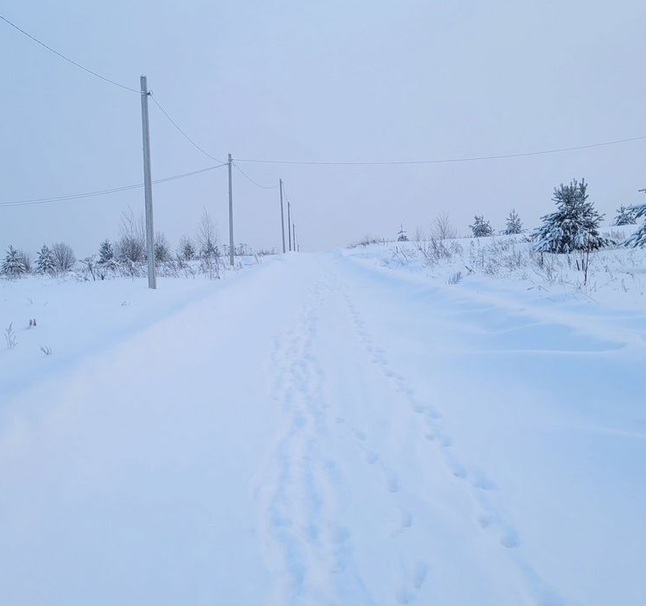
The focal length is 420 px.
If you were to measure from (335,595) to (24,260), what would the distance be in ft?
167

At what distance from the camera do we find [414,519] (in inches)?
95.1

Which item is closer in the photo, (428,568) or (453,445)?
(428,568)

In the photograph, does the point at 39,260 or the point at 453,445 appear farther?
the point at 39,260

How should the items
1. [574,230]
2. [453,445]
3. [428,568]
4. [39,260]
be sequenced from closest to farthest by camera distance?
[428,568] < [453,445] < [574,230] < [39,260]

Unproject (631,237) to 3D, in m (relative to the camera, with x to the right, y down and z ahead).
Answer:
(8.88, -1.88, 12.47)

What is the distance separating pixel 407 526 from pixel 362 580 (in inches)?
18.3

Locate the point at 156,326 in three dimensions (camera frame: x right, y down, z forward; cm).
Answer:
(-240, 33, 604)

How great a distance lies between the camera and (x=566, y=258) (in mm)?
14100

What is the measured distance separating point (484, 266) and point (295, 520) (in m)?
11.4

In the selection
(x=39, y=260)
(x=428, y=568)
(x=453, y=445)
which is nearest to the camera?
(x=428, y=568)

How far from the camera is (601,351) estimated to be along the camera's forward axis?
4234 mm

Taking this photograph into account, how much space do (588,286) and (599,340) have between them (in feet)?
12.6

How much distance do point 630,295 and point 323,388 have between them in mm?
5607

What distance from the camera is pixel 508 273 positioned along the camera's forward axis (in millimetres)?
10697

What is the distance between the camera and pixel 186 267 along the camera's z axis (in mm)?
21500

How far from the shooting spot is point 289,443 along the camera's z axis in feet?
11.0

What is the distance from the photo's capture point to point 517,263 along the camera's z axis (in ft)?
39.3

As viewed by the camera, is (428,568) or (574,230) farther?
(574,230)

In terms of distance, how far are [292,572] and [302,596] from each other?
0.51 feet

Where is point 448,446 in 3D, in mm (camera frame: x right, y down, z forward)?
(938, 1073, 3204)

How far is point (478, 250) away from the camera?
57.6 feet

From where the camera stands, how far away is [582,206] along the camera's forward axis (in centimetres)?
1556
